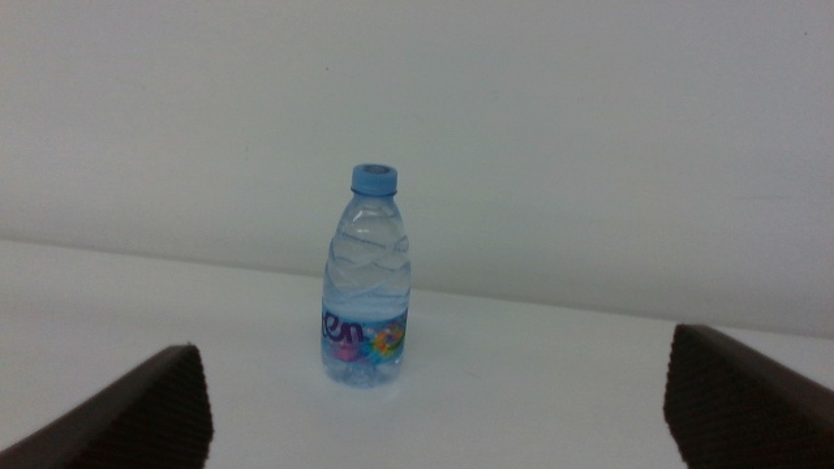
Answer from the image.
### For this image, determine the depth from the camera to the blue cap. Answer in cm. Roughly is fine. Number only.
39

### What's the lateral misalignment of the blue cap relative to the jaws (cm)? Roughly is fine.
3 to the left

